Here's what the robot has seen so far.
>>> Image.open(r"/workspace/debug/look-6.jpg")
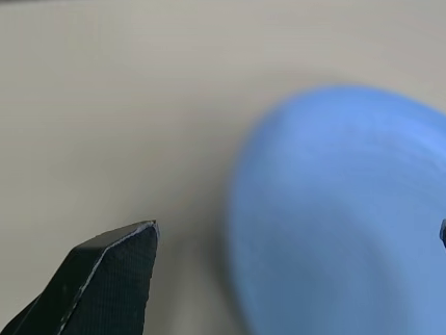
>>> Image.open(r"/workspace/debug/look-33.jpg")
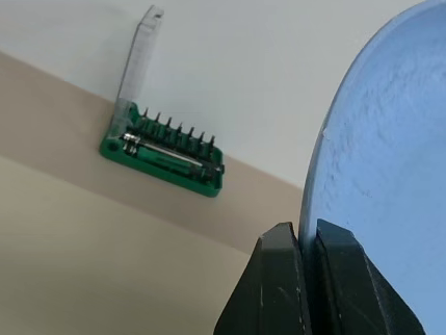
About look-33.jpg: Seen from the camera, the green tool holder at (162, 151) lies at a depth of 51.5 cm.
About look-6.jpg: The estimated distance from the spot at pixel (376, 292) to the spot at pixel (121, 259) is 10.4 cm.
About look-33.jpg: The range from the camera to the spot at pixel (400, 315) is 6.3 cm.
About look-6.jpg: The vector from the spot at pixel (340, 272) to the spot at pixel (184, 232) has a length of 6.0 cm.
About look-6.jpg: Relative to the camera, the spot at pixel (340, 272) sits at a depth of 14.6 cm.
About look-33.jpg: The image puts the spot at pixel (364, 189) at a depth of 12.2 cm.
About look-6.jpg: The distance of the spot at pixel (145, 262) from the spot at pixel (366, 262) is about 9.7 cm.
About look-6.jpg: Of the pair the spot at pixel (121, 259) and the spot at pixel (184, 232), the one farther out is the spot at pixel (184, 232).
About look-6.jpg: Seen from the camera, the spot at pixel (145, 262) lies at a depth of 9.2 cm.
